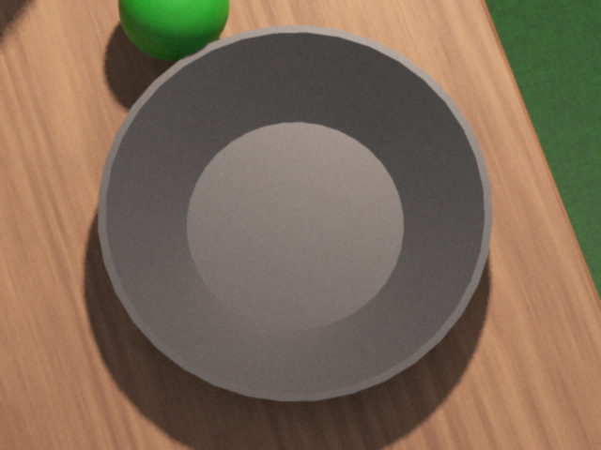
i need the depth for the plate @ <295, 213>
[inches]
Around 39.7 inches
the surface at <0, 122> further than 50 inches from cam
No
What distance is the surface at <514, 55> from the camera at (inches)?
Around 73.6 inches
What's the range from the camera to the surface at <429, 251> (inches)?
Around 39.3 inches
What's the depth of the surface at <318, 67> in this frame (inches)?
Around 39.9 inches
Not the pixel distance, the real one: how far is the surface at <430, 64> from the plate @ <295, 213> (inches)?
Around 3.2 inches
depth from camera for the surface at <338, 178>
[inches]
Around 39.9 inches
